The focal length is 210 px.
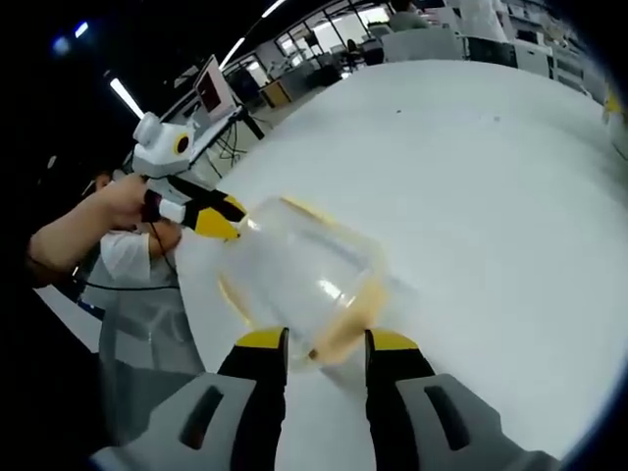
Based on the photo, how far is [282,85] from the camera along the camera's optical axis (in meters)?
3.779

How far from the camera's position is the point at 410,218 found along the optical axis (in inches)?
8.69

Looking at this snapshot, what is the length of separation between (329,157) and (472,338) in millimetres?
364

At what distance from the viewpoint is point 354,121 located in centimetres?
42.7

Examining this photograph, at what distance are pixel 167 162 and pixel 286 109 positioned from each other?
184.68 inches

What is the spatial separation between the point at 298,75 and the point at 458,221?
5.255m

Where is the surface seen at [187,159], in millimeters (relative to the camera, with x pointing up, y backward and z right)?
(107, -222, -179)

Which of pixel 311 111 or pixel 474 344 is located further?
pixel 311 111

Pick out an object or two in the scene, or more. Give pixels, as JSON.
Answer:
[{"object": "container", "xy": [304, 275]}]

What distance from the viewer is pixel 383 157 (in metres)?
0.303

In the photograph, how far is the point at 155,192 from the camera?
0.173 meters

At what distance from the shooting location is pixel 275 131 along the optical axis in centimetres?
67.6

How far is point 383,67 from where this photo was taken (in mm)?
699

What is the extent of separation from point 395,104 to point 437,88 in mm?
143

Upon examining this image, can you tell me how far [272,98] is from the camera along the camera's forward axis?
4.005 meters

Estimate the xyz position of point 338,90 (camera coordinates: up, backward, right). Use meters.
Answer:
(0.596, -0.681, 0.066)

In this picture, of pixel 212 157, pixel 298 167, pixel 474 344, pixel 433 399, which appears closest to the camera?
pixel 433 399

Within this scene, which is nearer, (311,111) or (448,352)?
(448,352)
